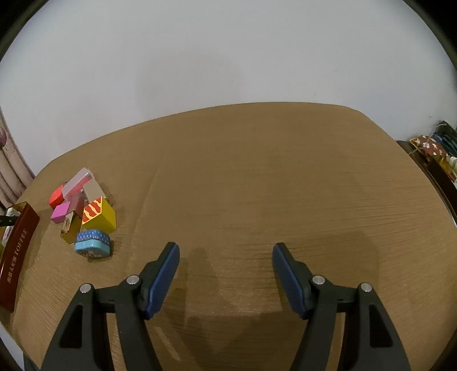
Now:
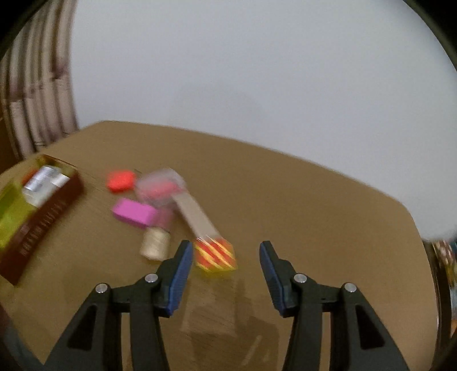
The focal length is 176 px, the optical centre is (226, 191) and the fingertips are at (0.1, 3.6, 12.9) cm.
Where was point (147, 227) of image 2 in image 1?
[66, 216]
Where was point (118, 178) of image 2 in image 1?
[54, 194]
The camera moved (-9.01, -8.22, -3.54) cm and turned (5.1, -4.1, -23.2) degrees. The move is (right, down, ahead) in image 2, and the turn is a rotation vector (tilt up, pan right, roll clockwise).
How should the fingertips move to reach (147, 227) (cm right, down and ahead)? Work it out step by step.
Same point in image 1: (66, 216)
Lens distortion: too large to triangulate
Depth by eye ≈ 21.6 cm
Right of the camera ≈ -10.6 cm
Down from the camera ≈ 4.9 cm
Offset = (right, down, depth) - fingertips = (-10.6, 4.9, 21.6) - (0.1, 3.6, 12.9) = (-10.7, 1.3, 8.7) cm
Would the fingertips close on that exact spot? no
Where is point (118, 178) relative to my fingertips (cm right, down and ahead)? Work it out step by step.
Same point in image 1: (54, 194)
Lens distortion: too large to triangulate
Depth by eye ≈ 27.8 cm
Right of the camera ≈ -19.9 cm
Down from the camera ≈ -2.3 cm
Offset = (right, down, depth) - fingertips = (-19.9, -2.3, 27.8) - (0.1, 3.6, 12.9) = (-20.0, -5.9, 14.9) cm
Would the fingertips close on that exact spot? no
